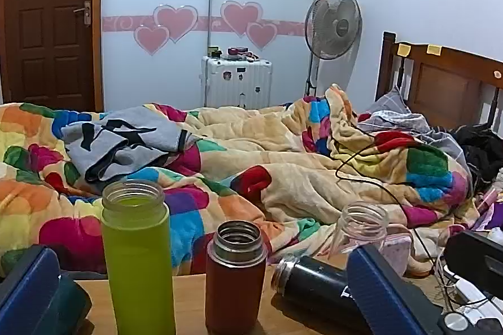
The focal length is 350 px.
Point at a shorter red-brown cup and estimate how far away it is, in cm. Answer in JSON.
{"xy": [235, 280], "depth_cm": 32.1}
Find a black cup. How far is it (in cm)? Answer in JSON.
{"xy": [311, 290], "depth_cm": 36.1}
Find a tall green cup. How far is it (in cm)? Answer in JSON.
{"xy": [139, 267], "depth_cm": 28.6}
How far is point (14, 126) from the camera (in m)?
1.005
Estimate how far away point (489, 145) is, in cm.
87.3
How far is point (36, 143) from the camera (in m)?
1.025
